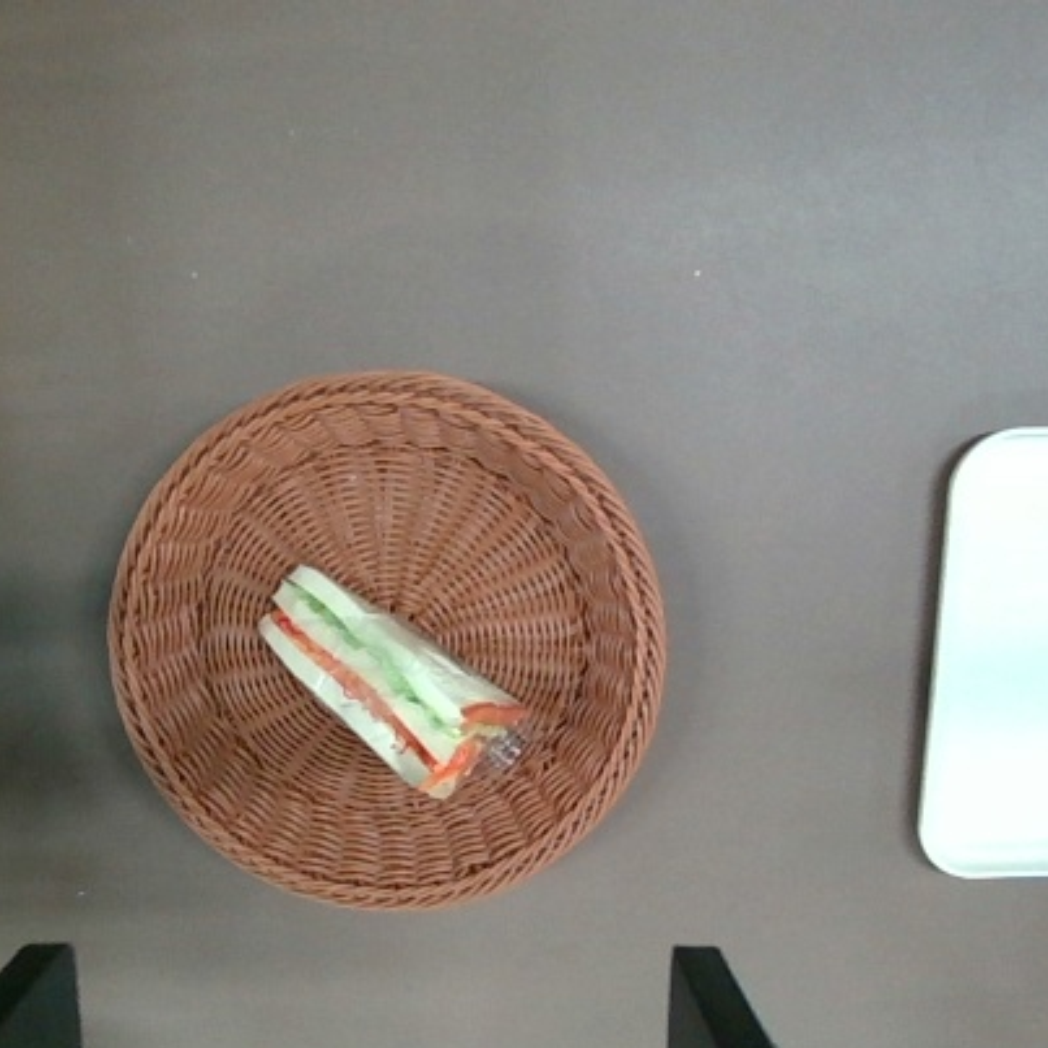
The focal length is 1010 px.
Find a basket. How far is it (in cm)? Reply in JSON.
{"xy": [201, 752], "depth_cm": 57.1}
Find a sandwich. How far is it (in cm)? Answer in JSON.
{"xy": [391, 685], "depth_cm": 48.8}
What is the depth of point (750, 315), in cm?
53.4
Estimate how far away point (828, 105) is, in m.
0.507
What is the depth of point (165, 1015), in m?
0.652
